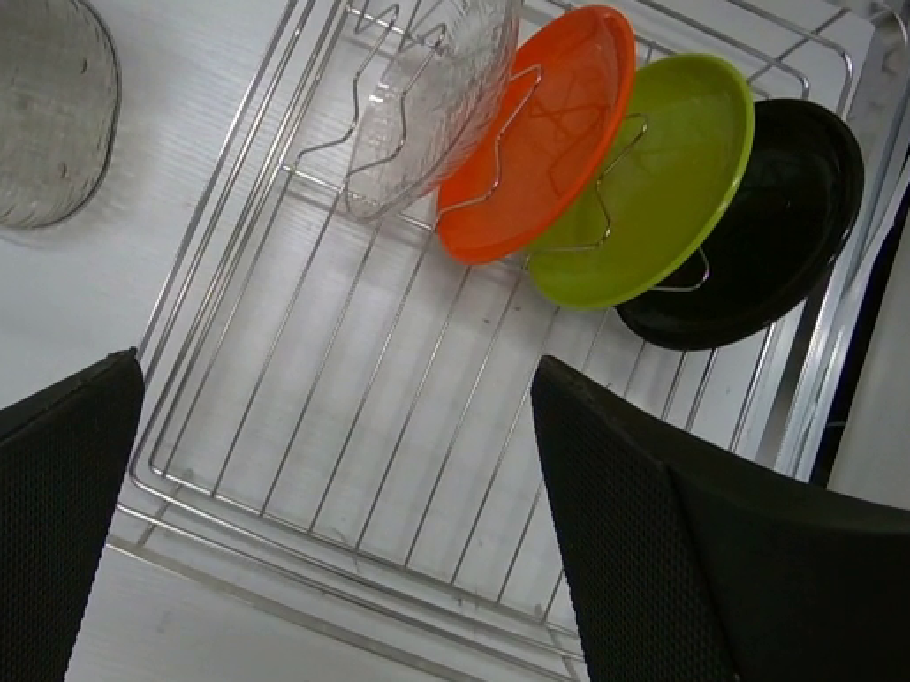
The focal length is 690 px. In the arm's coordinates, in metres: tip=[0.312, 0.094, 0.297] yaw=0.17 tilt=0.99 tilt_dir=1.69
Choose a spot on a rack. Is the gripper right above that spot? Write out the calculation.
Rack: pixel (329, 336)
Spot straight below the gripper: (318, 366)
Gap right in the picture ≈ 0.007 m
Gap up in the picture ≈ 0.019 m
Picture right, in the arm's axes = (cos(yaw), sin(yaw)) = (cos(0.17), sin(0.17)) = (0.986, 0.169)
Picture up, in the arm's axes = (-sin(yaw), cos(yaw)) = (-0.169, 0.986)
Move = gap right * picture right + gap up * picture up = 0.007 * (0.986, 0.169) + 0.019 * (-0.169, 0.986) = (0.004, 0.020) m
Target = tip + move = (0.312, 0.094) + (0.004, 0.020) = (0.316, 0.114) m
Distance to move = sqrt(0.004^2 + 0.020^2) = 0.02040 m
Lined up (within 0.02 m)? 0.02040 >= 0.02, so no
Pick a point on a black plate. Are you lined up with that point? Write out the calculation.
Black plate: pixel (762, 230)
Spot straight below the gripper: (318, 366)
Gap right in the picture ≈ 0.222 m
Gap up in the picture ≈ 0.069 m
Picture right, in the arm's axes = (cos(yaw), sin(yaw)) = (cos(0.17), sin(0.17)) = (0.986, 0.169)
Picture up, in the arm's axes = (-sin(yaw), cos(yaw)) = (-0.169, 0.986)
Move = gap right * picture right + gap up * picture up = 0.222 * (0.986, 0.169) + 0.069 * (-0.169, 0.986) = (0.207, 0.106) m
Target = tip + move = (0.312, 0.094) + (0.207, 0.106) = (0.519, 0.200) m
Distance to move = sqrt(0.207^2 + 0.106^2) = 0.233 m
Lined up (within 0.02 m)? 0.233 >= 0.02, so no
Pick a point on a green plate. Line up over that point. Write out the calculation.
Green plate: pixel (656, 177)
Spot straight below the gripper: (318, 366)
Gap right in the picture ≈ 0.172 m
Gap up in the picture ≈ 0.098 m
Picture right, in the arm's axes = (cos(yaw), sin(yaw)) = (cos(0.17), sin(0.17)) = (0.986, 0.169)
Picture up, in the arm's axes = (-sin(yaw), cos(yaw)) = (-0.169, 0.986)
Move = gap right * picture right + gap up * picture up = 0.172 * (0.986, 0.169) + 0.098 * (-0.169, 0.986) = (0.153, 0.126) m
Target = tip + move = (0.312, 0.094) + (0.153, 0.126) = (0.465, 0.220) m
Distance to move = sqrt(0.153^2 + 0.126^2) = 0.198 m
Lined up before moving (within 0.02 m)? 0.198 >= 0.02, so no
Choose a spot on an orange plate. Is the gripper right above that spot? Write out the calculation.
Orange plate: pixel (550, 124)
Spot straight below the gripper: (318, 366)
Gap right in the picture ≈ 0.118 m
Gap up in the picture ≈ 0.126 m
Picture right, in the arm's axes = (cos(yaw), sin(yaw)) = (cos(0.17), sin(0.17)) = (0.986, 0.169)
Picture up, in the arm's axes = (-sin(yaw), cos(yaw)) = (-0.169, 0.986)
Move = gap right * picture right + gap up * picture up = 0.118 * (0.986, 0.169) + 0.126 * (-0.169, 0.986) = (0.095, 0.144) m
Target = tip + move = (0.312, 0.094) + (0.095, 0.144) = (0.407, 0.238) m
Distance to move = sqrt(0.095^2 + 0.144^2) = 0.173 m
Lined up (within 0.02 m)? 0.173 >= 0.02, so no
